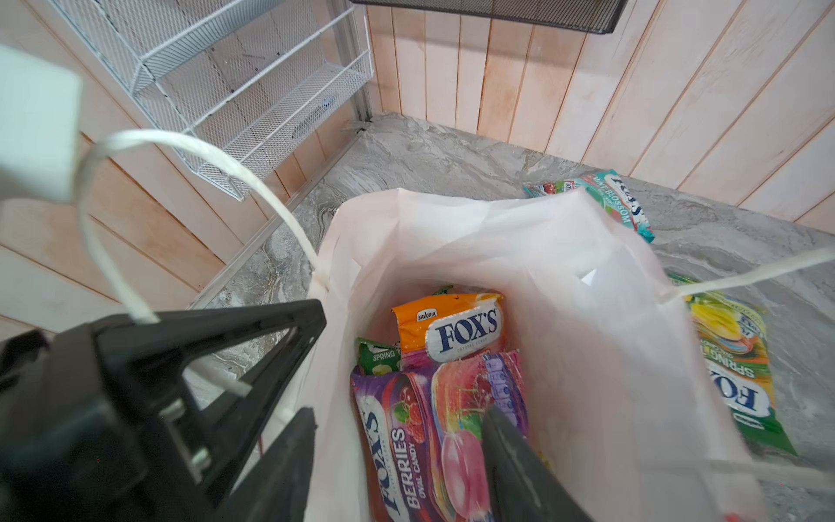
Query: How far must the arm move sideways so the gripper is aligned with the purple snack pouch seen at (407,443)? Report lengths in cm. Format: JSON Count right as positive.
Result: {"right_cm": 0.3}
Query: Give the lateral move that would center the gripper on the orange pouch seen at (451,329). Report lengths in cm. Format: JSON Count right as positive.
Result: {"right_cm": 4.9}
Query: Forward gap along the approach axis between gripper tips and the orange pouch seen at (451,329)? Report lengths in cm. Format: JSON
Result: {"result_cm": 13.4}
